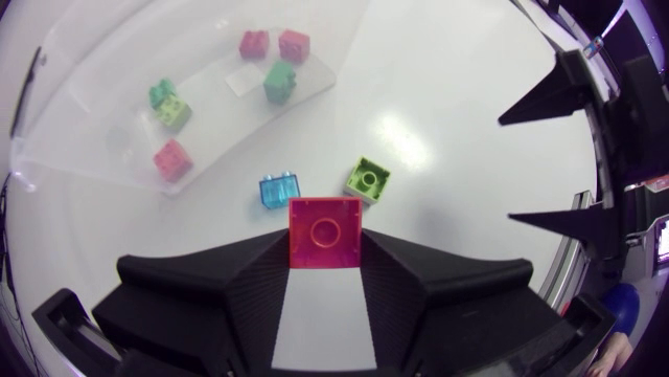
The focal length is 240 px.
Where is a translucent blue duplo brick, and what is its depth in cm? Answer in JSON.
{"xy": [279, 187], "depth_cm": 18.9}
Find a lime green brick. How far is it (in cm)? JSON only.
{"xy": [368, 179], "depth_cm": 21.3}
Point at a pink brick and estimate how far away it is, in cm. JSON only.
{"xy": [172, 161], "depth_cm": 16.4}
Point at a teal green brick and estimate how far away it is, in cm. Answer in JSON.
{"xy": [279, 80], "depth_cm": 18.1}
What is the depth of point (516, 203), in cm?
23.2
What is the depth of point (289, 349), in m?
0.174
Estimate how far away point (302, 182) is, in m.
0.223
